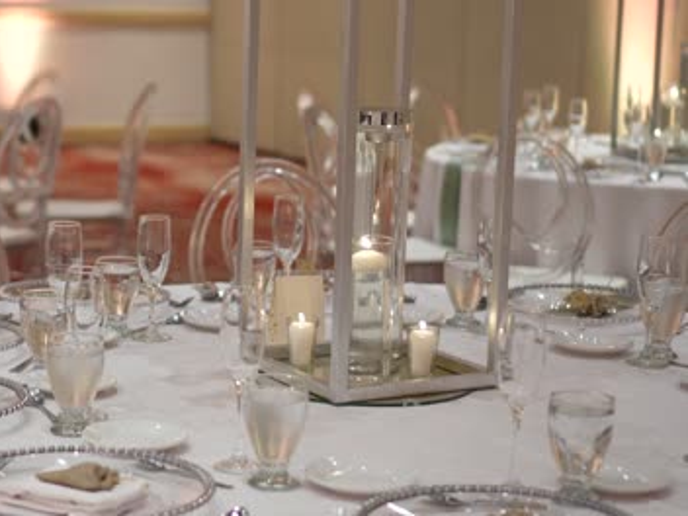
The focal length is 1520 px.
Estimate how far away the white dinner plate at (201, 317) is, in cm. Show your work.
Edges: (182, 317), (221, 317)
True size: about 6.7 cm
Apparent size = 221 - 182 = 39 px
Depth = focal length * true size / apparent size = 1520 * 6.7 / 39 = 261.1 cm
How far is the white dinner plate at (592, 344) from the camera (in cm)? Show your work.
Edges: (553, 341), (631, 348)
True size: about 13.0 cm
Apparent size = sqrt((631 - 553)^2 + (348 - 341)^2) = 78 px
Depth = focal length * true size / apparent size = 1520 * 13.0 / 78 = 253.3 cm
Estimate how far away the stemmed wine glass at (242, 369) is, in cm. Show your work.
Edges: (245, 284), (233, 473)
True size: about 24.7 cm
Apparent size = sqrt((245 - 233)^2 + (473 - 284)^2) = 189 px
Depth = focal length * true size / apparent size = 1520 * 24.7 / 189 = 198.6 cm
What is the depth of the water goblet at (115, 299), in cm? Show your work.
Edges: (106, 256), (123, 334)
True size: about 13.2 cm
Apparent size = sqrt((123 - 106)^2 + (334 - 256)^2) = 80 px
Depth = focal length * true size / apparent size = 1520 * 13.2 / 80 = 250.8 cm
